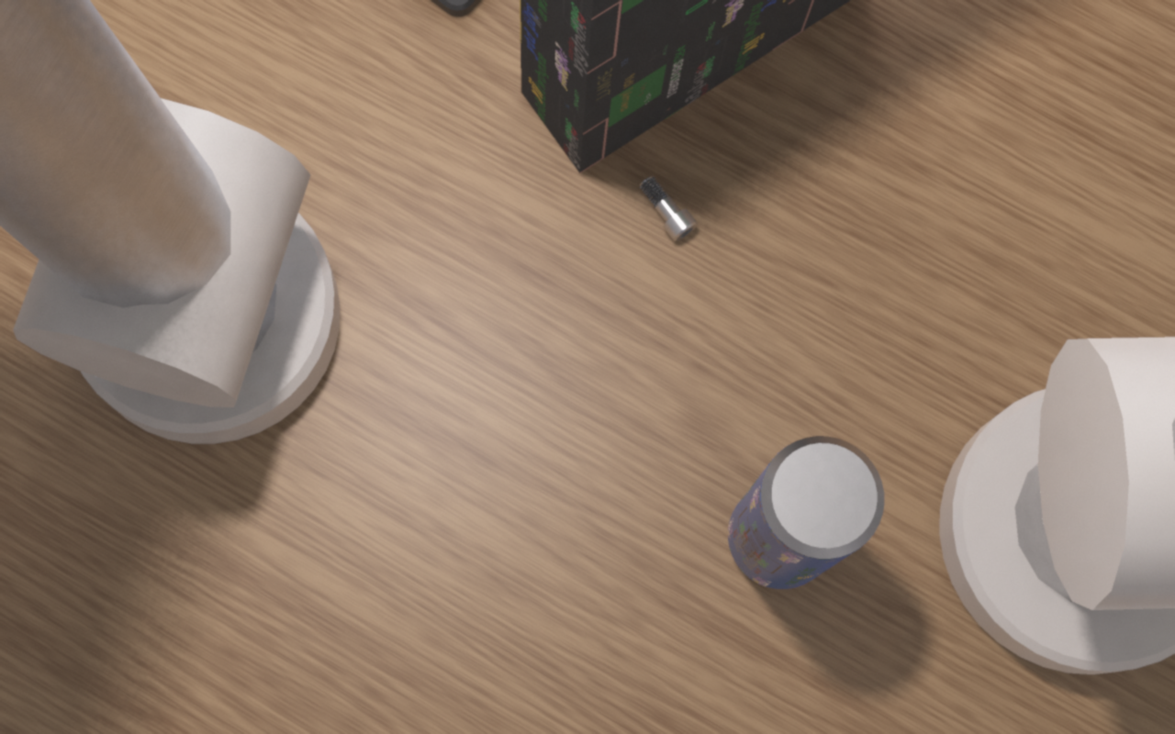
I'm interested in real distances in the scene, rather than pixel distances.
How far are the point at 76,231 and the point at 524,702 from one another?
336 mm

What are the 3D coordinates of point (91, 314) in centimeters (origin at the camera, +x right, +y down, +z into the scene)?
(-20.6, -2.2, 69.2)

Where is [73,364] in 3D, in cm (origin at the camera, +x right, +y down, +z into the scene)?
(-23.5, -0.1, 76.4)

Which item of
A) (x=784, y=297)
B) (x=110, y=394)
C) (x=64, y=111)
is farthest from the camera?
(x=784, y=297)

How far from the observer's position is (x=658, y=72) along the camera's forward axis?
81.2cm

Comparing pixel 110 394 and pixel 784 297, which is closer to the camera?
pixel 110 394

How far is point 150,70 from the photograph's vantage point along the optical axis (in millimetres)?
885

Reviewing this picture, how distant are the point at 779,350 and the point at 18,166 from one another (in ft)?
1.406

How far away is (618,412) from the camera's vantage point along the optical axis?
85.0cm

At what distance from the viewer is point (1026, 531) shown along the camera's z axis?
79.1cm

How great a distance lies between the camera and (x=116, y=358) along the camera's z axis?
2.348 ft

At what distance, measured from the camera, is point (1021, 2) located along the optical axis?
2.986ft

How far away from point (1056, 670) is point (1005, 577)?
0.064 metres

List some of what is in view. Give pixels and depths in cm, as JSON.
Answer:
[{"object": "bolt", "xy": [668, 210], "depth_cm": 86.3}]

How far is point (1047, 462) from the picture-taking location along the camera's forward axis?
700 mm

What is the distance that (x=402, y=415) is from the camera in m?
0.846

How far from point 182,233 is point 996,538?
1.343ft
